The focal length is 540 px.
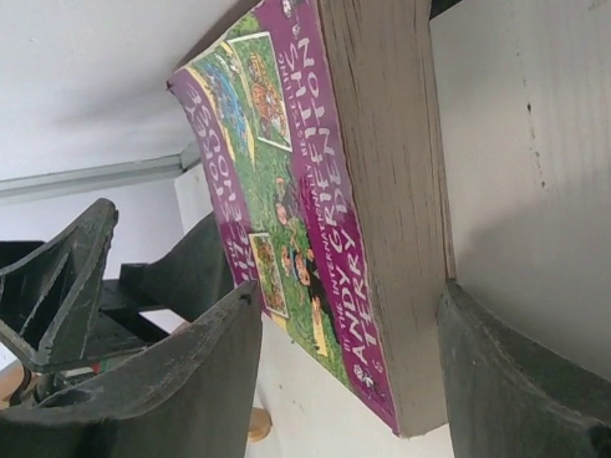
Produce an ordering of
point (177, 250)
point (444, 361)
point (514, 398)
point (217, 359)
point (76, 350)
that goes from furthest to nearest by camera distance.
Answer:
point (177, 250), point (76, 350), point (444, 361), point (217, 359), point (514, 398)

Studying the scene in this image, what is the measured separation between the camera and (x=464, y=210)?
0.458 feet

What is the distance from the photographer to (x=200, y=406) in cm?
8.9

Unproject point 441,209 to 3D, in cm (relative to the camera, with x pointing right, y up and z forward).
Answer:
(3.6, 0.5, 14.1)

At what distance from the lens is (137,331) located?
0.330 meters

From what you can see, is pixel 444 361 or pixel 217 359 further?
pixel 444 361

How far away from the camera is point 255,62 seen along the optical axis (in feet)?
0.567

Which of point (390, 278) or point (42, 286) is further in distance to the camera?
point (42, 286)

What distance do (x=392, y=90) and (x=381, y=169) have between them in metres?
0.020

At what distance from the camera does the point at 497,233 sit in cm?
13.0

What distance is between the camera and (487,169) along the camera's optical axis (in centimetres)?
12.8

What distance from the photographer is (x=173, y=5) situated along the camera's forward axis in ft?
0.670

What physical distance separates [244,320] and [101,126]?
38.2cm

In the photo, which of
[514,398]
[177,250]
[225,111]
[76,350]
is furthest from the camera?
[177,250]

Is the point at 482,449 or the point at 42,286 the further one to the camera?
the point at 42,286

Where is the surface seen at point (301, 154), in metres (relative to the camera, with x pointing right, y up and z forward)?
(-0.001, 0.021, 0.157)

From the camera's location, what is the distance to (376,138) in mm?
132

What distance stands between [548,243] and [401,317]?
45 millimetres

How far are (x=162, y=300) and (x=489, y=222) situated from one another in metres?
0.281

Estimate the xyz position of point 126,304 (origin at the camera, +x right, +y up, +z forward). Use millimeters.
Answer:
(-114, -48, 357)

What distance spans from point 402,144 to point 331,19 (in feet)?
0.113

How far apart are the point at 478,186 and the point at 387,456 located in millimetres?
146

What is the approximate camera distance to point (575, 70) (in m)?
0.098
